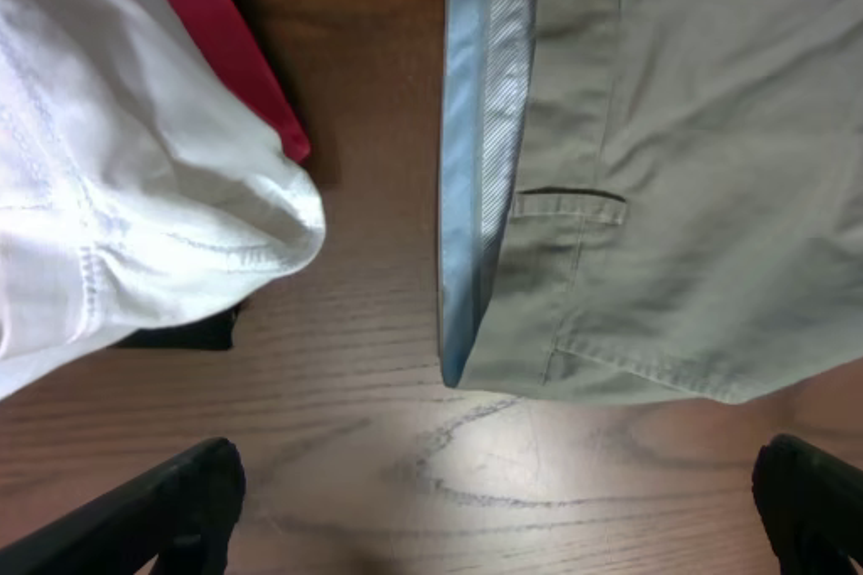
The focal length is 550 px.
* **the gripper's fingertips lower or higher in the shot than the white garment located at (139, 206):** lower
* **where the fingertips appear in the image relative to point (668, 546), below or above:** above
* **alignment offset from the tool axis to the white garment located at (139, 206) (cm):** left 10 and up 2
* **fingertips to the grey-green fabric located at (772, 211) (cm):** 25
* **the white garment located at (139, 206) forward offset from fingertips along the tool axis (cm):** 7
